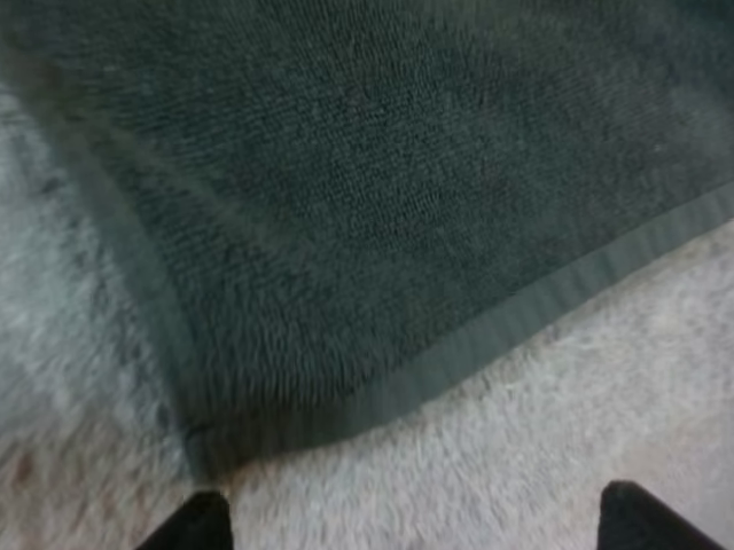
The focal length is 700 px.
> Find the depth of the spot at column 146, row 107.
The camera is 152 millimetres from the spot at column 146, row 107.
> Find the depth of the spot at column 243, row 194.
The camera is 164 millimetres from the spot at column 243, row 194.
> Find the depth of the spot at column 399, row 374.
The camera is 184 millimetres from the spot at column 399, row 374.
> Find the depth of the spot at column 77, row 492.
The camera is 140 millimetres from the spot at column 77, row 492.
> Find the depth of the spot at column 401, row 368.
The camera is 184 millimetres from the spot at column 401, row 368.
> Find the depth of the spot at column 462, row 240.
The camera is 199 millimetres from the spot at column 462, row 240.
